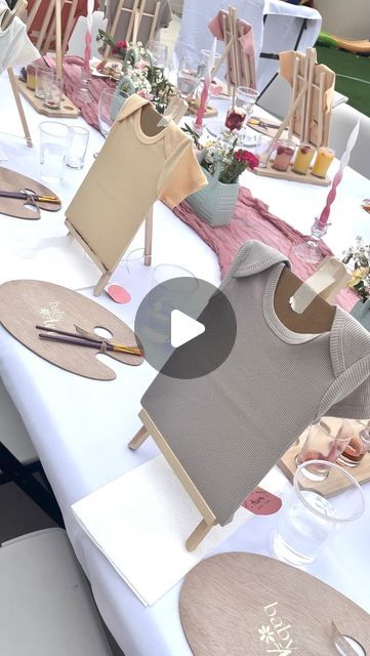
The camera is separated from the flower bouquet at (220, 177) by 156.6cm.
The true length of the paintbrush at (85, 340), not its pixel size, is 15.1cm.
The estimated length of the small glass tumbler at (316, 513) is 12.9cm.
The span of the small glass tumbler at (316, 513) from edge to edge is 6.9cm.
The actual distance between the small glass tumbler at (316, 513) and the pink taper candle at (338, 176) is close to 78.9cm.
